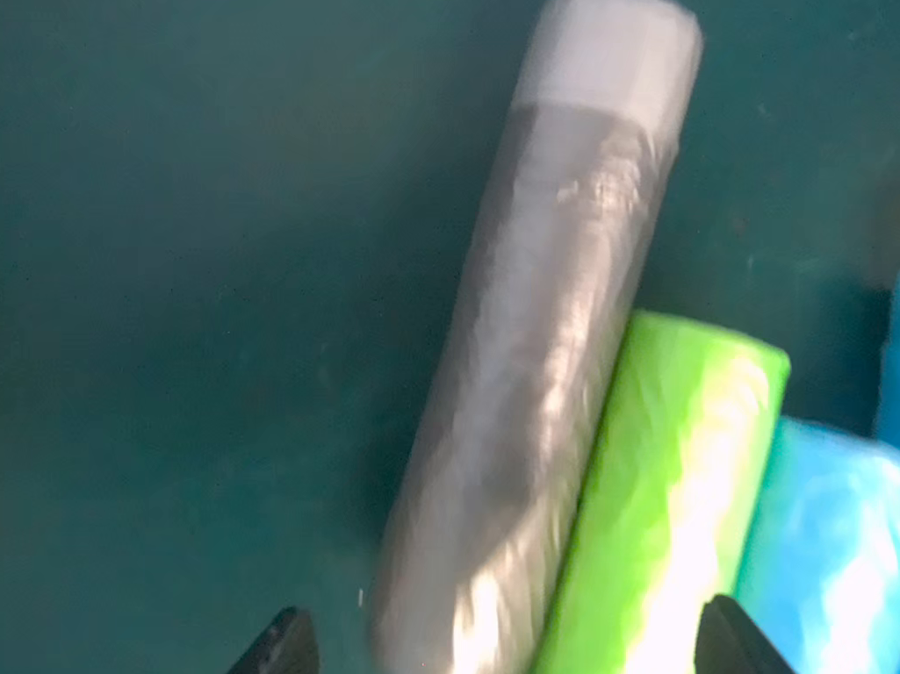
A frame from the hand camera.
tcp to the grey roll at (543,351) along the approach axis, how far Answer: Approximately 4.6cm
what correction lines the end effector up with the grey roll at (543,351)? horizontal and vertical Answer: 0.9cm to the right, 1.3cm up
